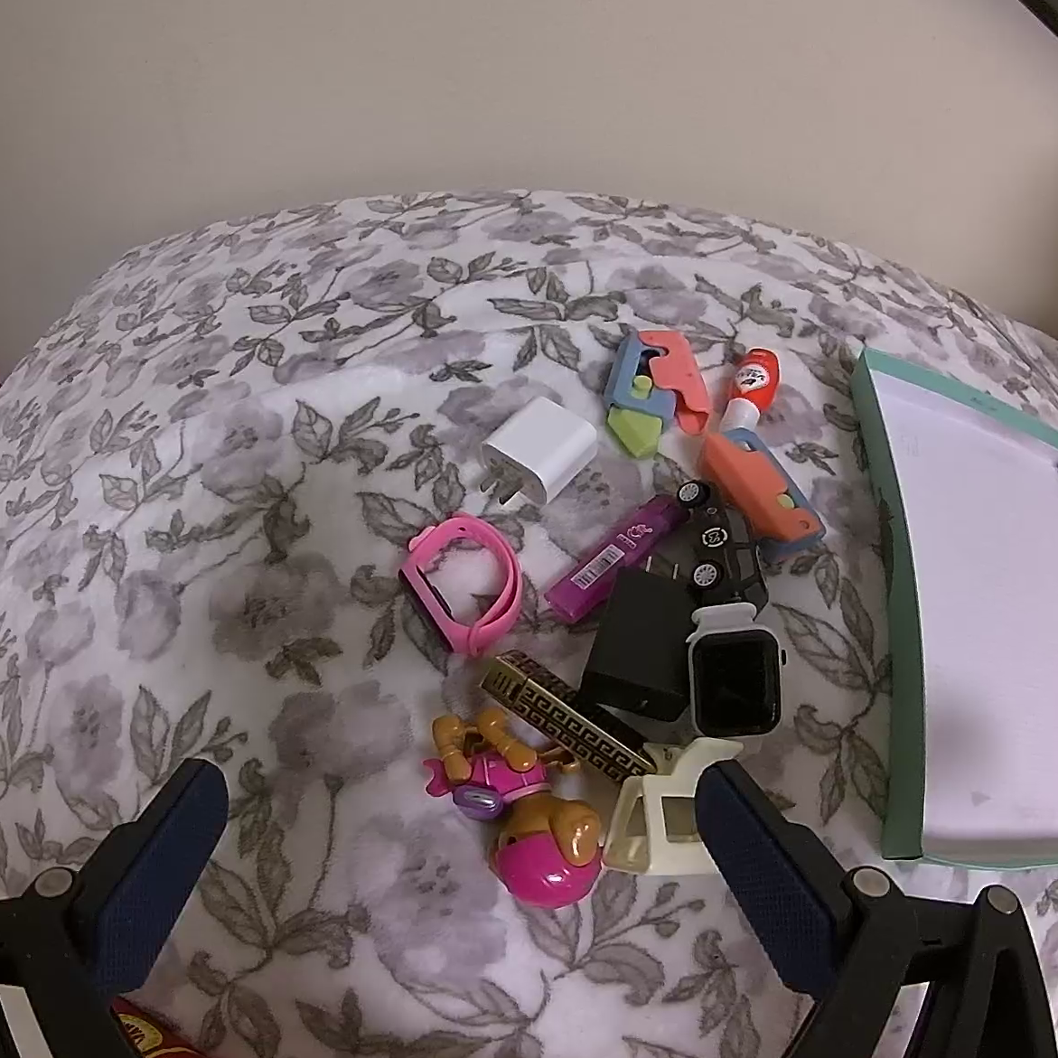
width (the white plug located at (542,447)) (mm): 56
